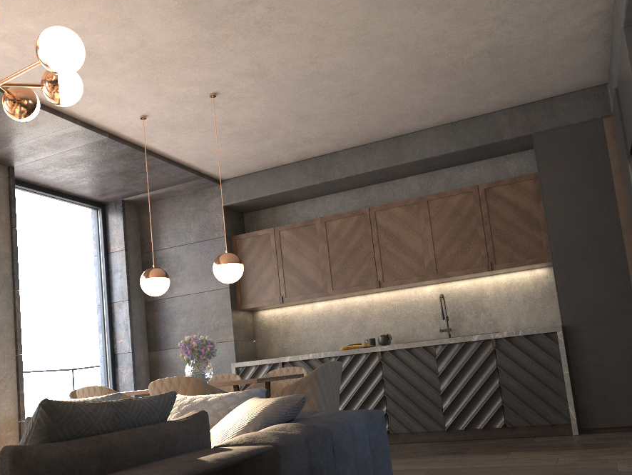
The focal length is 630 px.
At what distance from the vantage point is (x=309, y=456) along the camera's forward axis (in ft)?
6.90

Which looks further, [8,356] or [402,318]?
[402,318]

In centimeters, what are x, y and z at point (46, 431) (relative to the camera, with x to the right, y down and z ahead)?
(-66, 47, 150)

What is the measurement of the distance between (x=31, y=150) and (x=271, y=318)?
3.15 m

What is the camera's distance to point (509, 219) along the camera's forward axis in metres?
6.12

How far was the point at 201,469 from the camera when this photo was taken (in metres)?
1.54

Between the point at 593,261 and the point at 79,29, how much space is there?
4.51 m

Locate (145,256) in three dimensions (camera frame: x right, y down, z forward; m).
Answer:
(-2.08, 0.23, 7.62)

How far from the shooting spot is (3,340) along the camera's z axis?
18.3 feet

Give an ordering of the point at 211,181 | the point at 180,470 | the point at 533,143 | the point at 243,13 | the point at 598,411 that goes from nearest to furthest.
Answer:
the point at 180,470 → the point at 243,13 → the point at 598,411 → the point at 533,143 → the point at 211,181

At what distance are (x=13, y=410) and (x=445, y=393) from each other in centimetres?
397

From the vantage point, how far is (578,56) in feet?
17.2

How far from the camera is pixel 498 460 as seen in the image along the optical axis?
14.8 ft

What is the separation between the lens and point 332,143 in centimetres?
657

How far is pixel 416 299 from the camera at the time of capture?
6710mm

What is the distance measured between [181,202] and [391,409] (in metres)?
3.45

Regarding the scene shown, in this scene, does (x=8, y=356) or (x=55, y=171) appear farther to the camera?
(x=55, y=171)

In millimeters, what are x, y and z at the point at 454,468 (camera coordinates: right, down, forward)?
(985, 1632, 4376)

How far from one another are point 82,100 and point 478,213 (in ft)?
12.3

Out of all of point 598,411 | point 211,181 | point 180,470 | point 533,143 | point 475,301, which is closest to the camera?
point 180,470

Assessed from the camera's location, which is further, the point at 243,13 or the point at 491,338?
the point at 491,338

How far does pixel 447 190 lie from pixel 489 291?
3.81 ft

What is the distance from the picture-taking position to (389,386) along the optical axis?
6108 mm
